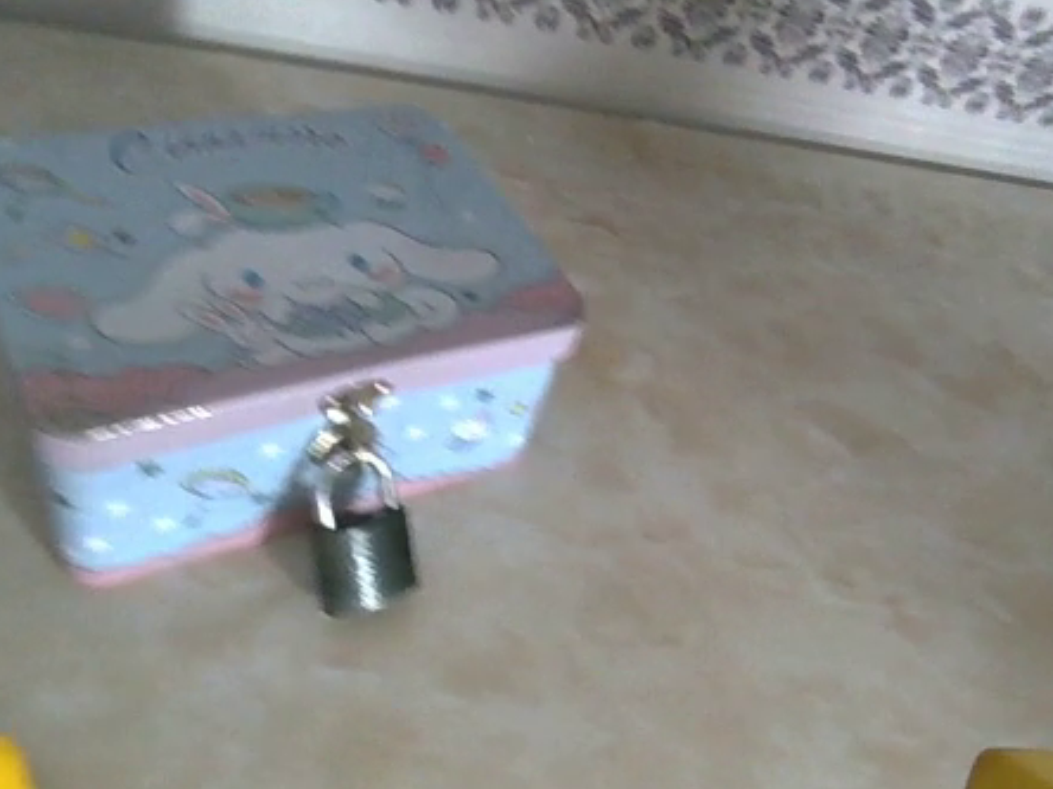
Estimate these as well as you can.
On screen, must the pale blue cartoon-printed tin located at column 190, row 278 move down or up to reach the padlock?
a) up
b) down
b) down
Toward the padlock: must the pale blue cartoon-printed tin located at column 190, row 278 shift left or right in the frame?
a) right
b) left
a) right
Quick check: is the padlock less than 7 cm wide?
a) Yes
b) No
a) Yes
